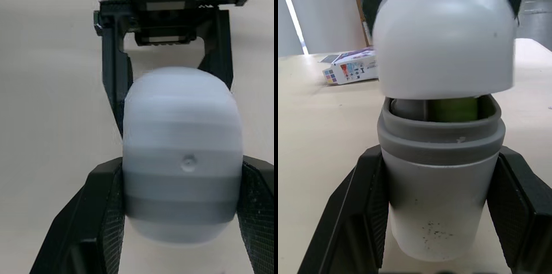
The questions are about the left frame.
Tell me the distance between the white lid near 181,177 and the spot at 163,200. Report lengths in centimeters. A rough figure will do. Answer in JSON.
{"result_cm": 1}
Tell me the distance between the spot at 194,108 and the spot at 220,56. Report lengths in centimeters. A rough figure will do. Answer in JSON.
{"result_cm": 7}
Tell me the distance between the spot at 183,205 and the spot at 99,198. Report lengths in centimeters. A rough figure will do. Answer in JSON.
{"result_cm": 3}
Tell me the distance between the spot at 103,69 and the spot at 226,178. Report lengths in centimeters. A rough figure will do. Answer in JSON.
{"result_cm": 9}
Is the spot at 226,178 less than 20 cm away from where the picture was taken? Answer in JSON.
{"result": true}
